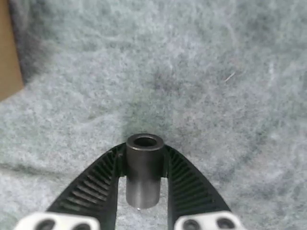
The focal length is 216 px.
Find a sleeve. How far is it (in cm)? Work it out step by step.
Location: (142, 181)
Edges: (142, 208), (147, 134)
Size in pixels = sqrt((147 - 142)^2 + (208 - 134)^2) = 74 px
Real size: about 3.9 cm
Distance from the camera = focal length * real size / size in pixels = 216 * 3.9 / 74 = 11.4 cm
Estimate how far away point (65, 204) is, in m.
0.08
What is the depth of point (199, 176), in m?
0.10
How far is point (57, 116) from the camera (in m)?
0.12
